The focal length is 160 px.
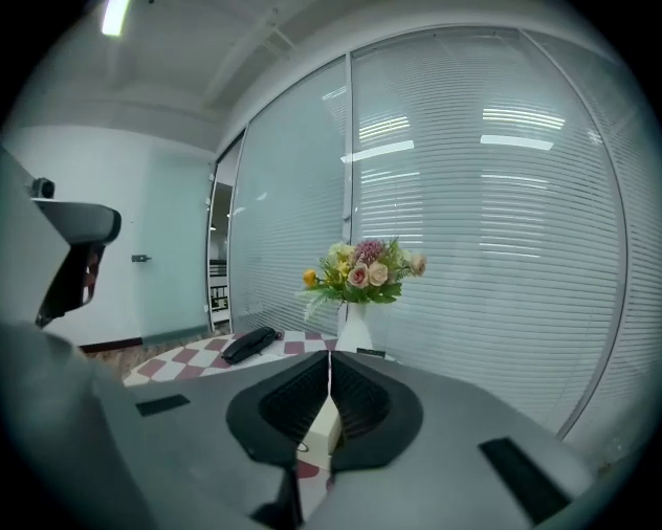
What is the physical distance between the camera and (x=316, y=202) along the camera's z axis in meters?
0.665

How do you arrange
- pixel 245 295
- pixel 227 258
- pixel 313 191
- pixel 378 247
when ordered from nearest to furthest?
pixel 378 247, pixel 313 191, pixel 245 295, pixel 227 258

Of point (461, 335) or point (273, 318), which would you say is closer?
point (461, 335)

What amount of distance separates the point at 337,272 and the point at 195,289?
84.42 inches

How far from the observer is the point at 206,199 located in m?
1.680

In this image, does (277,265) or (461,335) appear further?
(277,265)

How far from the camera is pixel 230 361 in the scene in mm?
357

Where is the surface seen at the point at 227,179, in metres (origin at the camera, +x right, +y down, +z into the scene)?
(-1.443, -1.212, 1.860)

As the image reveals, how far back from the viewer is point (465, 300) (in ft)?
1.193

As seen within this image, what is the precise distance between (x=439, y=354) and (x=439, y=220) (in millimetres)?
414

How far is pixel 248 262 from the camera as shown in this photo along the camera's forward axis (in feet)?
3.310

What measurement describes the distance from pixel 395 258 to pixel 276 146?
106.2 cm

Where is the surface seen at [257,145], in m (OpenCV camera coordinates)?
(-0.570, -0.937, 1.008)

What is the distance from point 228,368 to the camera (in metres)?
0.343

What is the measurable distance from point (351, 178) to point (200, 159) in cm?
228.2

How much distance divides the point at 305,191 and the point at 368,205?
334 millimetres

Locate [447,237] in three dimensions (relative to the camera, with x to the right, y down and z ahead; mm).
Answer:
(335, -82, 393)

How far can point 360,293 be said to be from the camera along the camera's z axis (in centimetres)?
31.8

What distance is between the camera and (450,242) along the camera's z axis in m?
0.389

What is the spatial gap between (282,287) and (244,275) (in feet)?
1.462

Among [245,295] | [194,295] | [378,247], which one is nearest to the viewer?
[378,247]

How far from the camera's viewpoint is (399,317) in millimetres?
484

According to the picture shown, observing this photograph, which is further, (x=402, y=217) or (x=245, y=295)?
(x=245, y=295)
